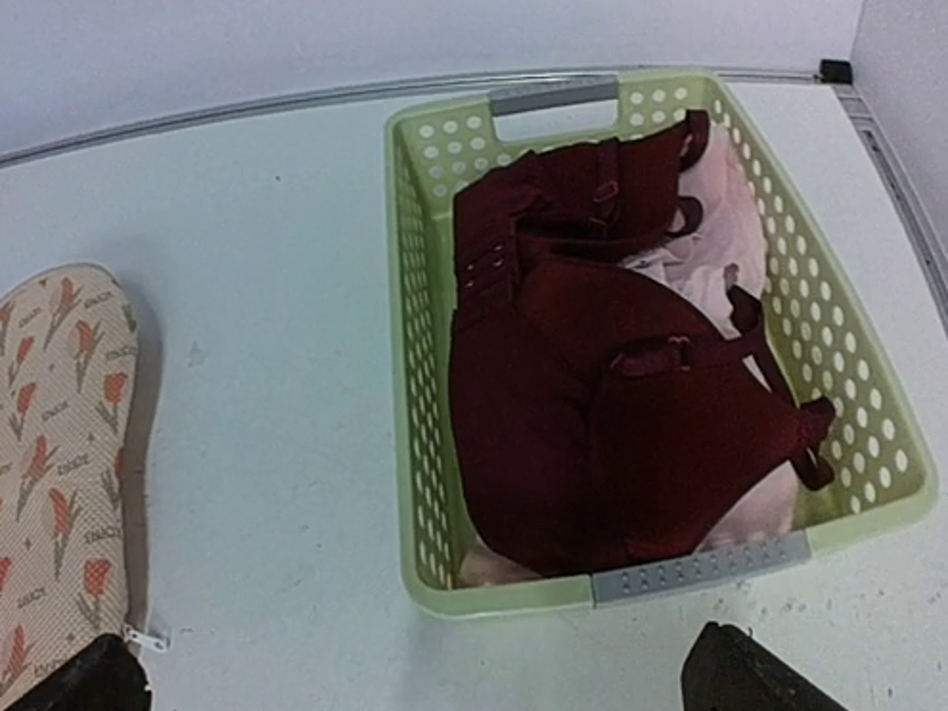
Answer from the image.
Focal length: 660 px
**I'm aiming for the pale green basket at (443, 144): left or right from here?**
Right.

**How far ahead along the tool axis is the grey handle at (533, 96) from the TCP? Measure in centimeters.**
33.5 centimeters.

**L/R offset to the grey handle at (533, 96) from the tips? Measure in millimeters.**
Right 70 millimeters.

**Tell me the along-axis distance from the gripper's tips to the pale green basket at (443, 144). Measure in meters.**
0.343 meters.

